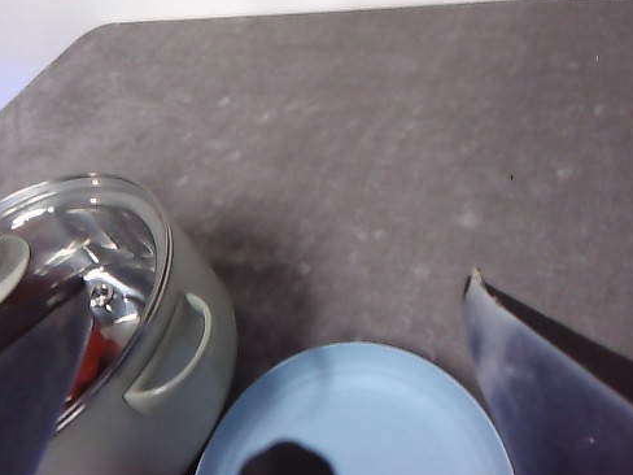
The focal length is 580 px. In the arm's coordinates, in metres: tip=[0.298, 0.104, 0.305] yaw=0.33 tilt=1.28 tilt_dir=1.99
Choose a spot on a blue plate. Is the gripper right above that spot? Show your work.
Blue plate: at (394, 426)
Where the gripper would land: below the picture
Gap right in the picture ~ 0.004 m
Gap up in the picture ~ 0.113 m
Picture right, in the arm's axes = (cos(yaw), sin(yaw)) = (cos(0.33), sin(0.33)) = (0.946, 0.324)
Picture up, in the arm's axes = (-sin(yaw), cos(yaw)) = (-0.324, 0.946)
Move = gap right * picture right + gap up * picture up = 0.004 * (0.946, 0.324) + 0.113 * (-0.324, 0.946) = (-0.033, 0.108) m
Target = tip + move = (0.298, 0.104) + (-0.033, 0.108) = (0.265, 0.212) m
Distance to move = sqrt((-0.033)**2 + 0.108**2) = 0.113 m
Lined up (within 0.02 m)? 0.113 >= 0.02, so no
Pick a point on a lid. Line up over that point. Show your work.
Lid: at (95, 226)
Where the gripper would land: below the picture
Gap right in the picture ~ -0.206 m
Gap up in the picture ~ 0.261 m
Picture right, in the arm's axes = (cos(yaw), sin(yaw)) = (cos(0.33), sin(0.33)) = (0.946, 0.324)
Picture up, in the arm's axes = (-sin(yaw), cos(yaw)) = (-0.324, 0.946)
Move = gap right * picture right + gap up * picture up = -0.206 * (0.946, 0.324) + 0.261 * (-0.324, 0.946) = (-0.279, 0.180) m
Target = tip + move = (0.298, 0.104) + (-0.279, 0.180) = (0.019, 0.284) m
Distance to move = sqrt((-0.279)**2 + 0.180**2) = 0.332 m
Lined up before moving (within 0.02 m)? 0.332 >= 0.02, so no
